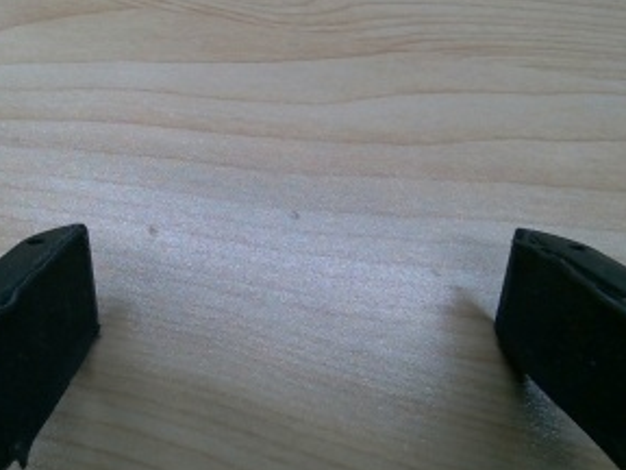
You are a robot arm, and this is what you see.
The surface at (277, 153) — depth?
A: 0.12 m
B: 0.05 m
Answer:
A
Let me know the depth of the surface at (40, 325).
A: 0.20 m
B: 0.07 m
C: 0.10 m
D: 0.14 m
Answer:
B
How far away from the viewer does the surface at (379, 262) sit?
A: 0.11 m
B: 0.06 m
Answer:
A
